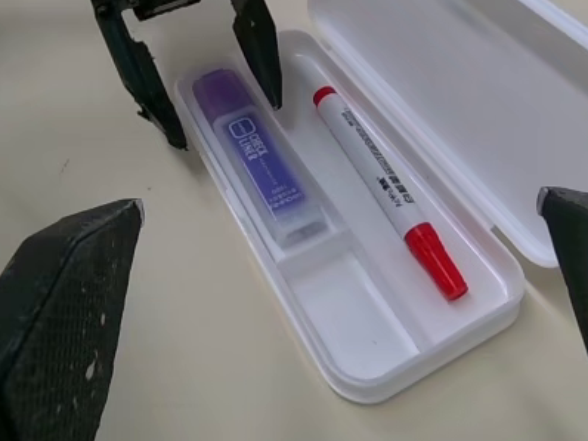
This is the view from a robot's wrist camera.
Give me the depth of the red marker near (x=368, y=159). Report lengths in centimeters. 27.4 cm.
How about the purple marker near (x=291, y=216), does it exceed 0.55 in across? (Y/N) Y.
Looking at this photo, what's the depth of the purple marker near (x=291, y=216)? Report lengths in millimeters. 257 mm.
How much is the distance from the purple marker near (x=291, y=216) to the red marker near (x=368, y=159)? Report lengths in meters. 0.047 m.
